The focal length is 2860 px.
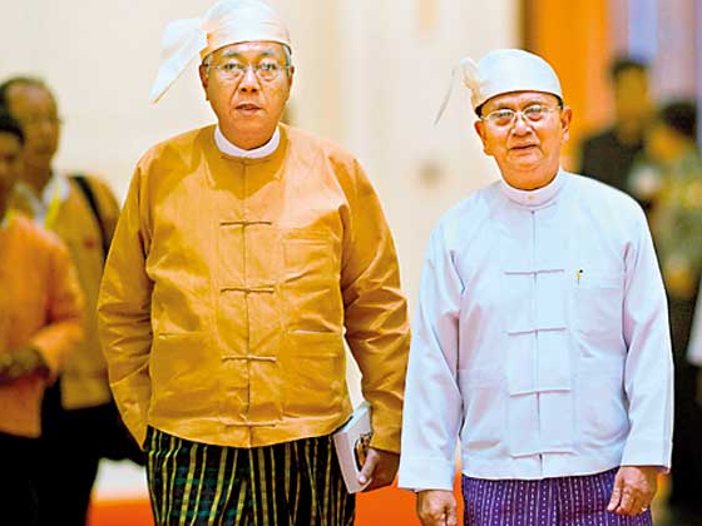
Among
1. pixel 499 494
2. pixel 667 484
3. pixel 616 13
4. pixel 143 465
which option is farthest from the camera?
pixel 616 13

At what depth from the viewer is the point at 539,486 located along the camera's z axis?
6.80 m

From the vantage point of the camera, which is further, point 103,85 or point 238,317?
point 103,85

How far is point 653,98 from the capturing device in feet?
97.6

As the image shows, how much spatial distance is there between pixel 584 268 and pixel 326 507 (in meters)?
0.98

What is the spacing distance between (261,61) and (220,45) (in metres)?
0.12

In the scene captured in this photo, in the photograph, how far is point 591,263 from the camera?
270 inches

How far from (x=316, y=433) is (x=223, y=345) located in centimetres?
33

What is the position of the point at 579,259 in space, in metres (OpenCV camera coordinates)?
(0.55, -0.01, 6.86)

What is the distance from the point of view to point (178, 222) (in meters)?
7.20

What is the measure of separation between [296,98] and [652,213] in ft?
10.4

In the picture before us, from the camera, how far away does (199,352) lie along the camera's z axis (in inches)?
280

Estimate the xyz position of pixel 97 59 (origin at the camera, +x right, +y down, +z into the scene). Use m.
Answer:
(-1.54, -1.24, 17.37)

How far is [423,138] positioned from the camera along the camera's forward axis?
17.9m

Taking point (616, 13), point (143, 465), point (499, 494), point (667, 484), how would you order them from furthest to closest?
point (616, 13) → point (667, 484) → point (143, 465) → point (499, 494)

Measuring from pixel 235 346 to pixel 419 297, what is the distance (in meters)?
0.48

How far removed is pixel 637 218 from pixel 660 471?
2.14 ft

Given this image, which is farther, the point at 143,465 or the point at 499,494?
the point at 143,465

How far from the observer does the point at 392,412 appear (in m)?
7.40

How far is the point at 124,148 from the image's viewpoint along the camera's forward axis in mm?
17591

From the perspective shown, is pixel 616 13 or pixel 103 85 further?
pixel 616 13

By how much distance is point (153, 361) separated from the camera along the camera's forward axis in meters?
7.26

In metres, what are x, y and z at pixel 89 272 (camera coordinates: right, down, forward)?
(-0.94, 0.03, 10.31)
